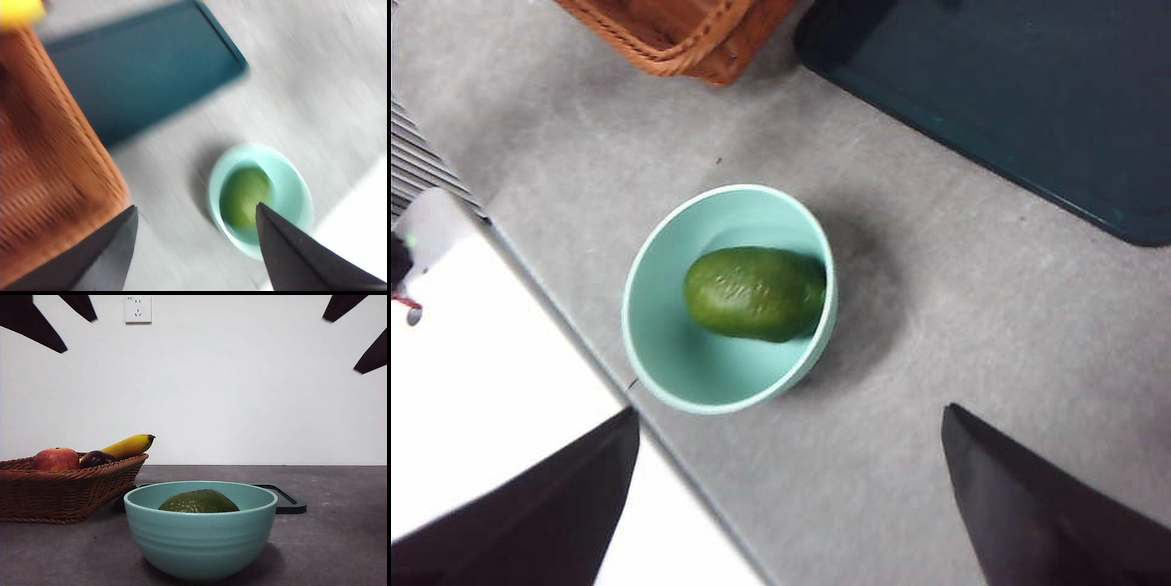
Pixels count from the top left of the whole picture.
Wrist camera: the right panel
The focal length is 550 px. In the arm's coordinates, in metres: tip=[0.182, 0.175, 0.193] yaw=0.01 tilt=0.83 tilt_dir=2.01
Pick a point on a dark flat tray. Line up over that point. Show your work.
Dark flat tray: pixel (1026, 99)
Where the gripper would land: (933, 469)
Error right in the picture ≈ 0.068 m
Error up in the picture ≈ 0.193 m
Picture right, in the arm's axes = (cos(yaw), sin(yaw)) = (cos(0.01), sin(0.01)) = (1.000, 0.010)
Picture up, in the arm's axes = (-sin(yaw), cos(yaw)) = (-0.010, 1.000)
Move = error right · picture right + error up · picture up = 0.068 · (1.000, 0.010) + 0.193 · (-0.010, 1.000) = (0.066, 0.194) m
Goal = tip + move = (0.182, 0.175) + (0.066, 0.194) = (0.248, 0.369) m
Length of the move = √(0.066² + 0.194²) = 0.205 m
Already lined up (within 0.02 m)? 0.205 ≥ 0.02, so no
